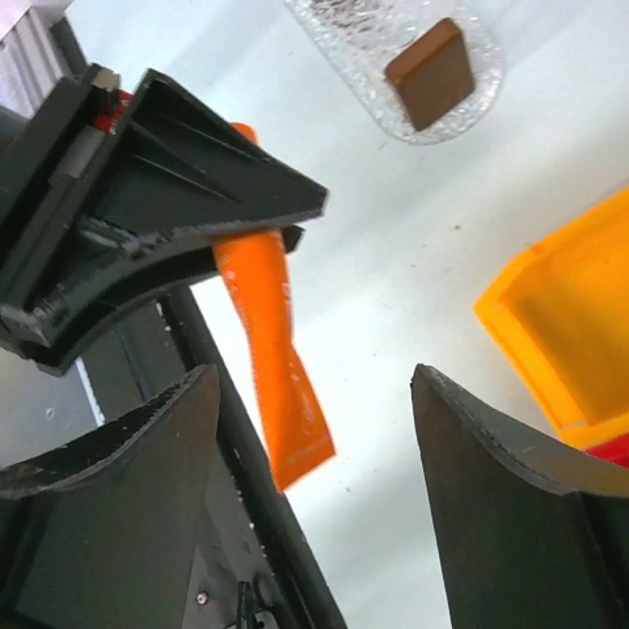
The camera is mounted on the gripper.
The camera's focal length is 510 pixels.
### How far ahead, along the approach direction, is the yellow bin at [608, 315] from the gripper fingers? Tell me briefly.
149 millimeters more.

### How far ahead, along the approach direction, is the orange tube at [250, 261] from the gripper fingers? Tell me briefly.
62 millimeters more.

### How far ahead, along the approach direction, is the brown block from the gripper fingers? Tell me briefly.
299 millimeters more.

